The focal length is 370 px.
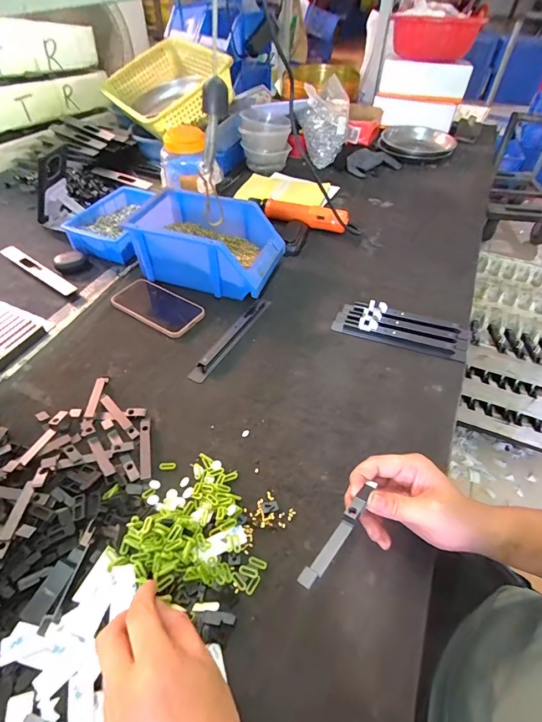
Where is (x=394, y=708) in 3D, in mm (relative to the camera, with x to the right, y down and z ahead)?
(106, 297, 317)

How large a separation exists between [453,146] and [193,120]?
73.4 cm

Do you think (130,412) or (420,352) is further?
(420,352)

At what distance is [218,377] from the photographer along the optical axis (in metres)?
0.544

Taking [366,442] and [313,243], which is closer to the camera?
[366,442]

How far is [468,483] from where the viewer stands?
1162mm

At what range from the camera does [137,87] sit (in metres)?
1.015

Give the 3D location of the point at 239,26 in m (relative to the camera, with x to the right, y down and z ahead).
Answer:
(-0.090, -0.961, 1.068)

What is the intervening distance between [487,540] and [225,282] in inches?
19.69

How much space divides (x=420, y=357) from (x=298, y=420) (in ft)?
0.722

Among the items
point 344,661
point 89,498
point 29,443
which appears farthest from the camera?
point 29,443

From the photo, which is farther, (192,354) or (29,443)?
(192,354)

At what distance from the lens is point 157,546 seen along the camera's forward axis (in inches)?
14.78

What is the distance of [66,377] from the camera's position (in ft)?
1.784

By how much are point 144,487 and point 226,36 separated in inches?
50.81

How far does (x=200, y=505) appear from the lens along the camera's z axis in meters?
0.419

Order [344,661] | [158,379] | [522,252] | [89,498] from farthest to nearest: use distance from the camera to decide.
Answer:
[522,252] > [158,379] > [89,498] > [344,661]

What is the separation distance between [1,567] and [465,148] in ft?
4.555

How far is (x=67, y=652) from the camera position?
12.82 inches

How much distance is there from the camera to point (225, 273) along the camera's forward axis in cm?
61.4

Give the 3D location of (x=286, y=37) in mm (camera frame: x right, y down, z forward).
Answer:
(50, -1014, 1166)

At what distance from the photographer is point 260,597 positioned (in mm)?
364

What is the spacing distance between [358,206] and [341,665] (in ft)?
2.790
